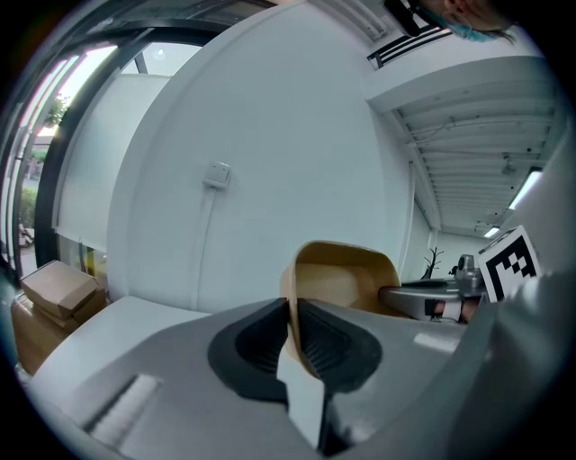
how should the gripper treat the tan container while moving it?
Keep a gentle, steady grip on its wall so it doesn't bend or slip.
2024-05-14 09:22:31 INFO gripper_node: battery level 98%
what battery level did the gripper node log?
98%
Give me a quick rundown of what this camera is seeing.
A black-fingered gripper is holding a tan, open container over a pale surface in a white-walled room. There are cardboard boxes and large windows on the left, and another gripper-like device with a black-and-white square marker on the right. Part of a person wearing a face mask shows at the top right.
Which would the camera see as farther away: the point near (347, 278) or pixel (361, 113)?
Pixel (361, 113).
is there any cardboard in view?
Yes, on the left.
